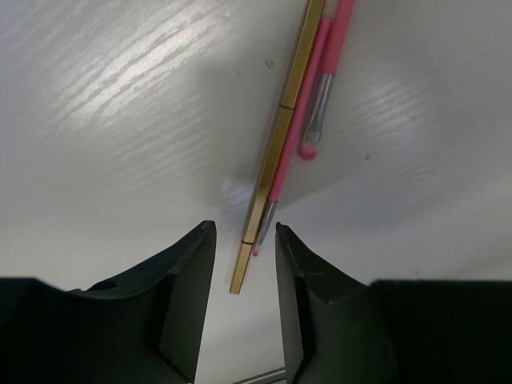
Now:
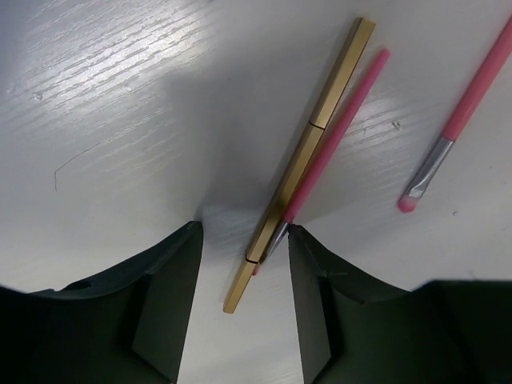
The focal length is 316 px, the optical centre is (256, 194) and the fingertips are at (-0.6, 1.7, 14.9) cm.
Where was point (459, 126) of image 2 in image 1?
[333, 56]
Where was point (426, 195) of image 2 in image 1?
[324, 139]
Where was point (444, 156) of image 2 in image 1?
[327, 92]
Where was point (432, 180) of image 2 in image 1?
[324, 121]
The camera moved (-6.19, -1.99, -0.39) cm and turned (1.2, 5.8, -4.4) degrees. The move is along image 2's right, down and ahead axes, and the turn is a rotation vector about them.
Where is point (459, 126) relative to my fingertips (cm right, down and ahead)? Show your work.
Same point in image 1: (333, 56)
Lens distortion: small
Without the rotation = (333, 56) rotated by (-1.2, -5.8, 4.4) degrees = (309, 71)
Parallax in x = 309 - 459 = -150 px
Pixels from centre = 309 - 256 = 53 px
Depth = (focal length * move right - pixels from centre * move ahead) / parallax = (316 * (-6.19) - 53 * (-0.39)) / (-150) = (-1956.04 - (-20.67)) / (-150) = -1935.37 / (-150) = 12.9 cm
Right of the camera = (x - centre x) * depth / focal length = (459 - 256) * 12.9 / 316 = 8.3 cm
Down from the camera = (y - centre y) * depth / focal length = (126 - 194) * 12.9 / 316 = -2.8 cm
Offset = (right, down, depth) - fingertips = (8.3, -2.8, 12.9) - (-0.6, 1.7, 14.9) = (8.9, -4.5, -2.0) cm
If I closed now, would that point be between the fingertips? no
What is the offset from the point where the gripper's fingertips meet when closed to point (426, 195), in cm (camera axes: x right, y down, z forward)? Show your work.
Same point in image 1: (324, 139)
Lens distortion: small
Without the rotation = (324, 139) rotated by (-1.2, -5.8, 4.4) degrees = (295, 151)
Parallax in x = 295 - 426 = -131 px
Pixels from centre = 295 - 256 = 39 px
Depth = (focal length * move right - pixels from centre * move ahead) / parallax = (316 * (-6.19) - 39 * (-0.39)) / (-131) = (-1956.04 - (-15.21)) / (-131) = -1940.83 / (-131) = 14.8 cm
Right of the camera = (x - centre x) * depth / focal length = (426 - 256) * 14.8 / 316 = 8.0 cm
Down from the camera = (y - centre y) * depth / focal length = (195 - 194) * 14.8 / 316 = 0.0 cm
Offset = (right, down, depth) - fingertips = (8.0, 0.0, 14.8) - (-0.6, 1.7, 14.9) = (8.6, -1.7, -0.1) cm
If I closed now, would that point be between the fingertips? no
